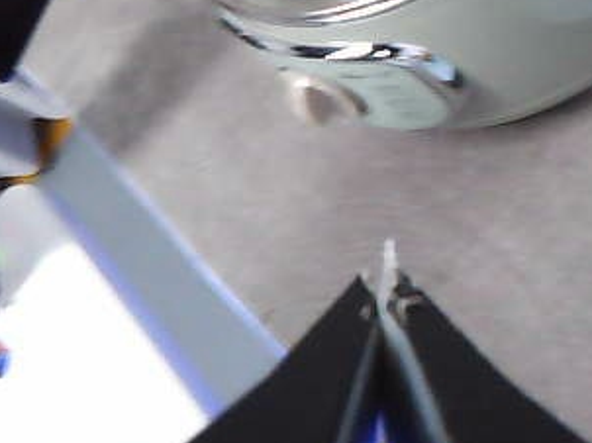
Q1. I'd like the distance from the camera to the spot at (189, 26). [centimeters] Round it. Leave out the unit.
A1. 58

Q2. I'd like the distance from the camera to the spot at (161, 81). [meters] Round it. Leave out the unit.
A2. 0.58

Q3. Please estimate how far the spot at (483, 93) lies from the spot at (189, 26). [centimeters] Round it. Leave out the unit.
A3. 27

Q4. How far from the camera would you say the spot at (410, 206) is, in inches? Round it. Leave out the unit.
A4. 17

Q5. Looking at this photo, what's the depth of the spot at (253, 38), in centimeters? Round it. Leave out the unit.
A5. 39

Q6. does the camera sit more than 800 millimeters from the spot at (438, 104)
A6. no

